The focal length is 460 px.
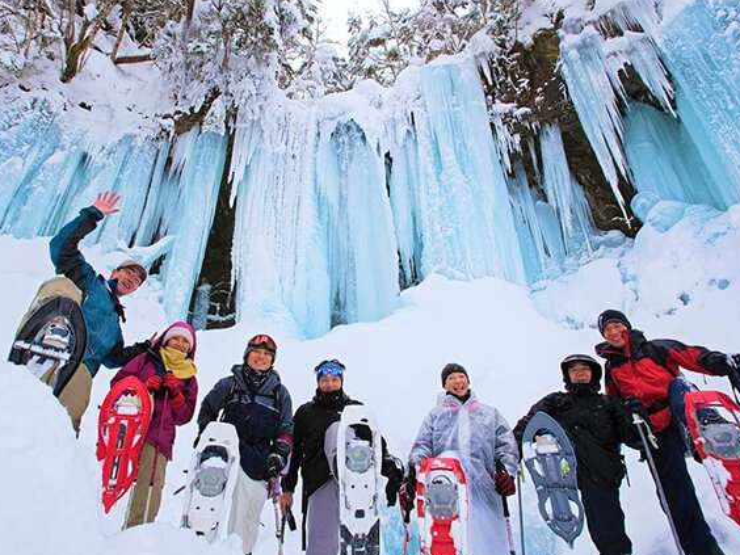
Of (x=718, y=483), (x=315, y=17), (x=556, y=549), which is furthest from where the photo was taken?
(x=315, y=17)

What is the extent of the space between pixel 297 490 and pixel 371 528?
7.20 feet

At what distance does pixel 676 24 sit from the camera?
241 inches

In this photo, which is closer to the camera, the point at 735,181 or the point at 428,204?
the point at 735,181

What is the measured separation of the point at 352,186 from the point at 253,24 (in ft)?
10.4

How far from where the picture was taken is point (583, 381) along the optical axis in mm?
2614

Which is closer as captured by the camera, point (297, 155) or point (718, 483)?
point (718, 483)

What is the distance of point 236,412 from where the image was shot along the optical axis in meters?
2.69

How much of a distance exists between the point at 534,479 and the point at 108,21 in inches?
425

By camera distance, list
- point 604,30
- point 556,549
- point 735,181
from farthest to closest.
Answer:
point 604,30, point 735,181, point 556,549

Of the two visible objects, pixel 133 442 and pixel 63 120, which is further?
pixel 63 120

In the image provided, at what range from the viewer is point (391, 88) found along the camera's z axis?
8.61 metres

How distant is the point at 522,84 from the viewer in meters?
7.74

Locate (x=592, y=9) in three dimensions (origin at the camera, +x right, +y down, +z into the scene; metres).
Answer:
(3.53, -4.24, 7.04)

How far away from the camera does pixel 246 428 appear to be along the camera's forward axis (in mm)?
2656

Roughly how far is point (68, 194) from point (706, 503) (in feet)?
28.0

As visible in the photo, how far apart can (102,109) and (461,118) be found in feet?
19.8

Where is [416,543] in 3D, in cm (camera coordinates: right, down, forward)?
(36, 201, 350)

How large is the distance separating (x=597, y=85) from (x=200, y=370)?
7069 millimetres

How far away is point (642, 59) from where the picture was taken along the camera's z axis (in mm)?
6583

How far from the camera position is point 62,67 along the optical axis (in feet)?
25.1

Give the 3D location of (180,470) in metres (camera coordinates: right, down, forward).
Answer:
(-1.70, 1.74, 4.26)

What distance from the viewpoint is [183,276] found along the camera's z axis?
23.7 feet
